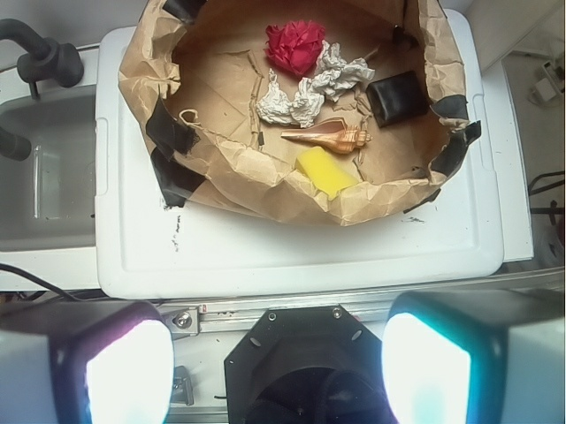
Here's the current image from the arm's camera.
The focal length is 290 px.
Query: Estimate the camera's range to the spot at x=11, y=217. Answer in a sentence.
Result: It's 32.8cm away.
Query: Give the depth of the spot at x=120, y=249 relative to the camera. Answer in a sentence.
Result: The spot at x=120, y=249 sits about 28.8cm away.
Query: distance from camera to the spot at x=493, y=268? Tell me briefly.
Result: 28.2cm, roughly.
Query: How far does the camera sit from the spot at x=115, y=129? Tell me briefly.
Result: 30.1cm, roughly.
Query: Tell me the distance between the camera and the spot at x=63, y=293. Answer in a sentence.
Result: It's roughly 29.0cm from the lens.
